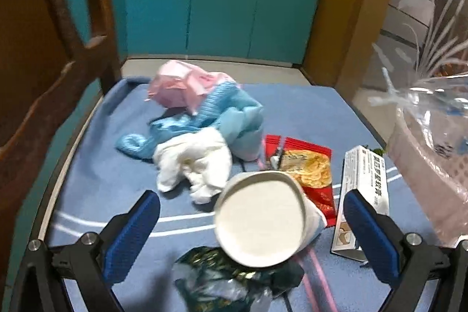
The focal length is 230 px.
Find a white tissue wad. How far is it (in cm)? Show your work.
Pixel: (194, 164)
Edges: (183, 134), (204, 203)
Size in pixels = √((204 − 183)² + (203 − 134)²) = 72 px
Physical size ≈ 6.1 cm
Distance from the camera = focal length × physical size / size in pixels = 230 × 6.1 / 72 = 19.5 cm
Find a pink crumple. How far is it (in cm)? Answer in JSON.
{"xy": [179, 84], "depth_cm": 20.1}
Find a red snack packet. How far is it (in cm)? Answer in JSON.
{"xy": [303, 164], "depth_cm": 19.4}
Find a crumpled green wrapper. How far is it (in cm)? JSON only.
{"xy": [223, 289], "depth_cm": 9.8}
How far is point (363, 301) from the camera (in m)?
0.13
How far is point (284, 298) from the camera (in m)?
0.13
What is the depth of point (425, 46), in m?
0.61
